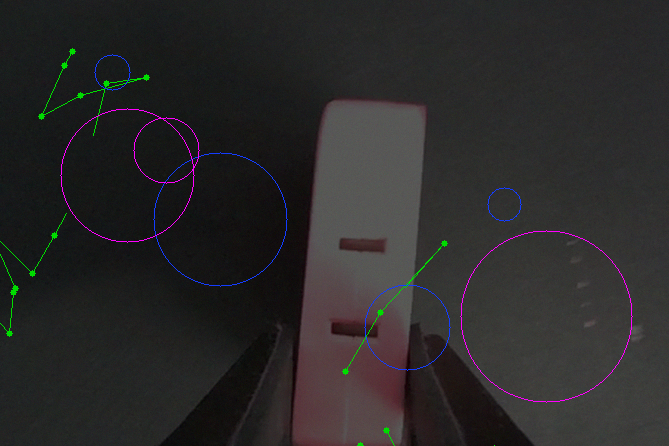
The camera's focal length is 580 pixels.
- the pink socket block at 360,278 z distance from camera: 8.8 cm
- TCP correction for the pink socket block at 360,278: 0.2 cm to the right, 1.8 cm up
